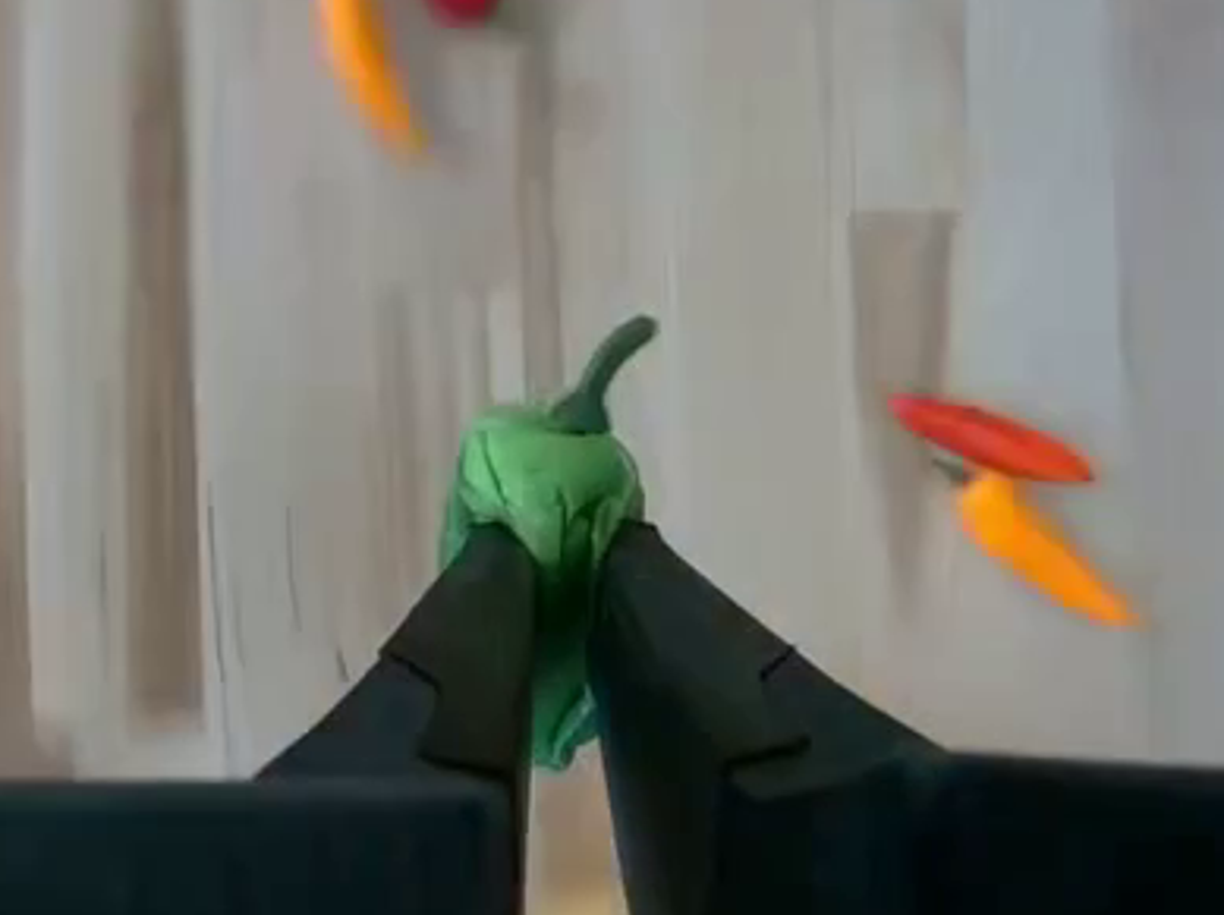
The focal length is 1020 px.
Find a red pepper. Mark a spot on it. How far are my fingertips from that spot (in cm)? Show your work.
Where the fingertips would meet: pixel (559, 579), depth ≈ 11.0 cm
Red pepper: pixel (986, 438), depth ≈ 28.0 cm
Forward = object depth - fingertip depth = 28.0 - 11.0 = 17.0 cm
Right of the fingertips ≈ 13.4 cm
Down from the fingertips ≈ -0.9 cm
Distance = sqrt(forward^2 + right^2 + down^2) = sqrt(17.0^2 + 13.4^2 + (-0.9)^2) = 21.7 cm
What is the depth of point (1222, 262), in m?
0.30
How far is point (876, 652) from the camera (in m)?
0.28
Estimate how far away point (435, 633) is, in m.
0.08
